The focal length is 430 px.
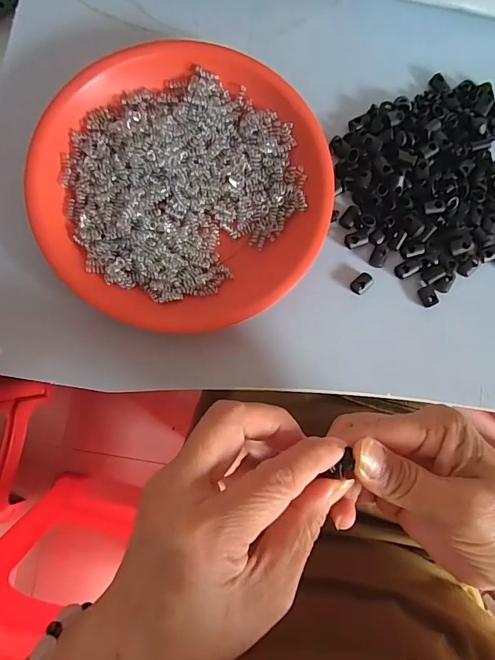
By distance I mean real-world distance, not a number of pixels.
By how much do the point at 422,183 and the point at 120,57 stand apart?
227 millimetres

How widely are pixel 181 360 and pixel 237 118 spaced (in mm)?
175

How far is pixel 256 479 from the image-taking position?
0.564 feet

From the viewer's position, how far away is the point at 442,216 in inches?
11.84

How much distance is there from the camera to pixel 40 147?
0.909 ft

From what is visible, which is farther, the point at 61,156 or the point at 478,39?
the point at 478,39

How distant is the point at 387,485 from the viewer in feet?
0.65

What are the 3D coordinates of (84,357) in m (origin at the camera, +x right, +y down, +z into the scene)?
(-0.112, 0.019, 0.292)

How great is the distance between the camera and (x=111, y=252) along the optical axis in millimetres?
279

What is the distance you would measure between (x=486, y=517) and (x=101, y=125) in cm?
31.7

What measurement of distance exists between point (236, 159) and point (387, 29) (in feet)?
0.53

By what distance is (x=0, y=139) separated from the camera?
299 millimetres

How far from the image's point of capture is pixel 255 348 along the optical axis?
308mm

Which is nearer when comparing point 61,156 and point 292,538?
point 292,538

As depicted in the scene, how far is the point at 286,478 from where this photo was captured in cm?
17.4

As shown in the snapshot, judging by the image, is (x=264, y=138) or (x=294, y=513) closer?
(x=294, y=513)

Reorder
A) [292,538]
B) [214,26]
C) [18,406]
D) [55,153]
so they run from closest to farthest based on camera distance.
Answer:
[292,538] < [55,153] < [214,26] < [18,406]

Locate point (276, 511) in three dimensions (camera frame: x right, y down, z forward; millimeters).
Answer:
(11, 72, 169)

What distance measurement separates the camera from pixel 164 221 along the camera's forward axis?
0.29 m

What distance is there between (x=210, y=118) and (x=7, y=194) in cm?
15.1

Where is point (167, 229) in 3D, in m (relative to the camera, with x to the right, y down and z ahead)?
(-0.054, -0.068, 0.288)

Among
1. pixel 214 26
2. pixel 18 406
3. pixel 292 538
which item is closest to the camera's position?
pixel 292 538

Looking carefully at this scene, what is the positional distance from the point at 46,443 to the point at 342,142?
33.45 inches
